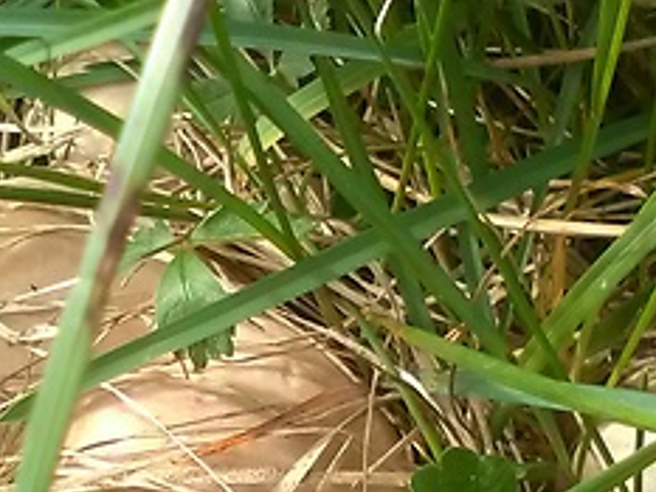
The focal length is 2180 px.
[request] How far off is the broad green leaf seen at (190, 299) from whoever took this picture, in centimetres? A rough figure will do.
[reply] 33 centimetres
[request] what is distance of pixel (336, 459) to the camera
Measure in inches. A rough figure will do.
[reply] 14 inches
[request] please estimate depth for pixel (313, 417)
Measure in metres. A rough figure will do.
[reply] 0.37 metres
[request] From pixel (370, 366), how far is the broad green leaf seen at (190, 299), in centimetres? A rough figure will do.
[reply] 5 centimetres
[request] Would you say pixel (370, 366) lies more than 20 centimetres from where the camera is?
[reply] yes
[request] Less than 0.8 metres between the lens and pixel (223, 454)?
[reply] yes
